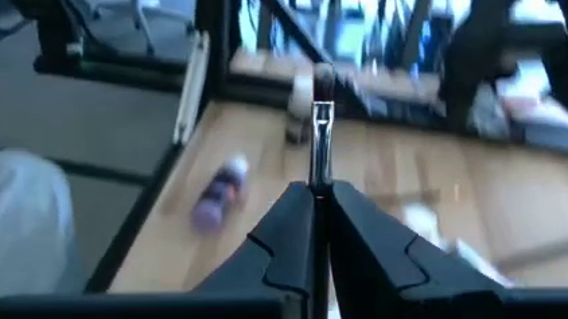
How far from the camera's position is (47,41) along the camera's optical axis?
25.18 inches

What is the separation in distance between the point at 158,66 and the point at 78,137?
1.298 m

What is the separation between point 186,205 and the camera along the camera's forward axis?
1.603 ft

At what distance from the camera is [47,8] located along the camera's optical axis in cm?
59.8

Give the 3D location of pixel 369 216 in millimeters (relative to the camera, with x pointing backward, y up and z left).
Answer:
(-85, -11, -16)

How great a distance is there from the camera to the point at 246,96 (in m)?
0.655

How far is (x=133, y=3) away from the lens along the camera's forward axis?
2.609 metres

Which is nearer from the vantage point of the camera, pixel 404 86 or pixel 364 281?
pixel 364 281

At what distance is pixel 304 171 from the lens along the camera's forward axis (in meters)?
0.555

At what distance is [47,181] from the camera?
0.471 meters

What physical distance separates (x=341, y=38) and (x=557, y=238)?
217.5 centimetres

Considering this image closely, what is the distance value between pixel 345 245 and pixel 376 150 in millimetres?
531

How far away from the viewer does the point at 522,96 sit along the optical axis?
725 mm

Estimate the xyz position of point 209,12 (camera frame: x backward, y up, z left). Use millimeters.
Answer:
(-572, 195, 99)

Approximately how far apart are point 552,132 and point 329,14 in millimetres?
2250

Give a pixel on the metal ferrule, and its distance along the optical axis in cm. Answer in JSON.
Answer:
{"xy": [321, 123], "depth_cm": 10.3}

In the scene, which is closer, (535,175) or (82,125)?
(535,175)
